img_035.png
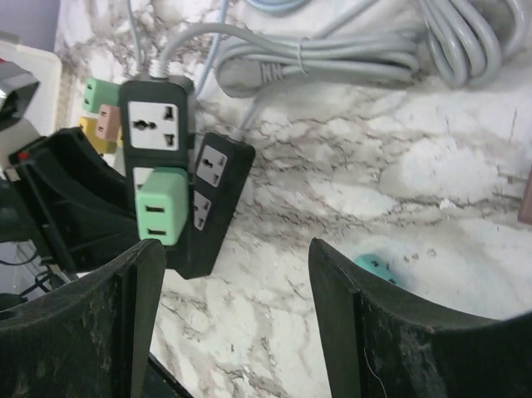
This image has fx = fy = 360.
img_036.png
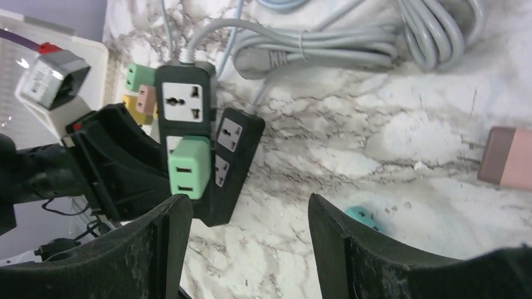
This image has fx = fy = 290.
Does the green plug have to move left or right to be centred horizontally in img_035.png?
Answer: right
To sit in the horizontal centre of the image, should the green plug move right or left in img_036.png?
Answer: right
